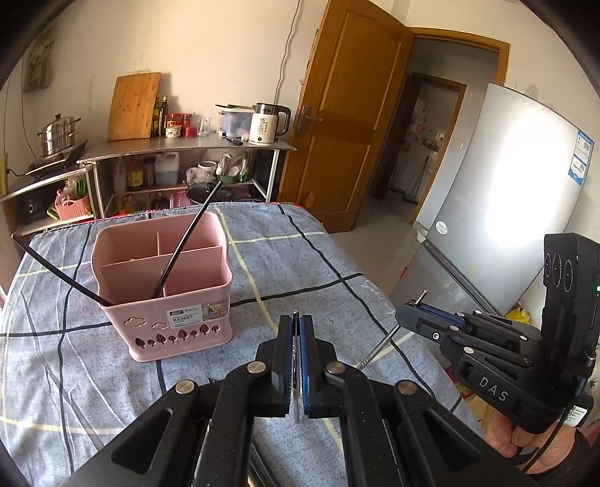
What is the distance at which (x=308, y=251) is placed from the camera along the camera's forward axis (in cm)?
48.0

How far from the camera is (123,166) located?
1.026 m

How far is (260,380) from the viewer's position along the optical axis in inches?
2.94

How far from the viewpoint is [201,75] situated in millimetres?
1003

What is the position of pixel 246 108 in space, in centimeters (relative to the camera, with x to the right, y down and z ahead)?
(-30.2, -91.2, 112.5)

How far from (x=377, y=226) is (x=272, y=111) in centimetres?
174.0

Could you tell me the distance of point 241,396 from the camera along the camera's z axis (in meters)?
0.064

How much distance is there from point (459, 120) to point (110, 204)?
10.734 feet

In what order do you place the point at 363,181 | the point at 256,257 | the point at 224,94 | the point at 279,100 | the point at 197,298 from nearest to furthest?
the point at 197,298 < the point at 256,257 < the point at 224,94 < the point at 279,100 < the point at 363,181

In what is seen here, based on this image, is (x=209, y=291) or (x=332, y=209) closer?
(x=209, y=291)

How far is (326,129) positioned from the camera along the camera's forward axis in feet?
4.277

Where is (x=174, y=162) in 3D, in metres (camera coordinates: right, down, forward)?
(-0.770, -0.622, 1.195)

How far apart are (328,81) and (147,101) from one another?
1.109 m

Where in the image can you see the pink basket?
[168,287]

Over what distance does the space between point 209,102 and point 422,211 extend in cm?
255.2

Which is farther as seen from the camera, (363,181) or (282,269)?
(363,181)

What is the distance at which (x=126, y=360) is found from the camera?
21.4 cm

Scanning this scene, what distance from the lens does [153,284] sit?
0.220 metres
